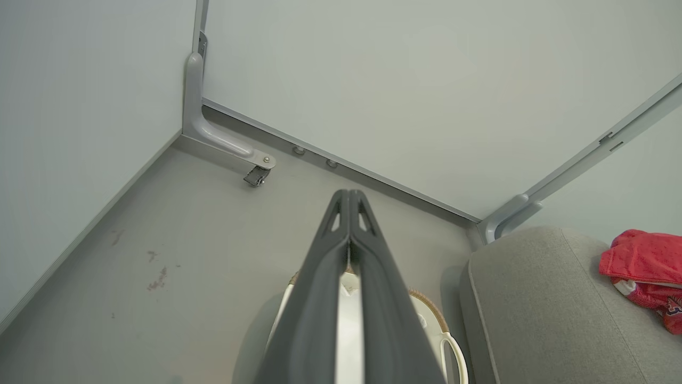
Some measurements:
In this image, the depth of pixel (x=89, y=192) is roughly 334mm.
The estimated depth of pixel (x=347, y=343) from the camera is 423mm.
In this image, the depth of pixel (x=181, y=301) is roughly 426mm.
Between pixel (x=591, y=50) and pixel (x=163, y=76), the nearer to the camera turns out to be pixel (x=163, y=76).
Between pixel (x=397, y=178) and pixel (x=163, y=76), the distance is 605mm.
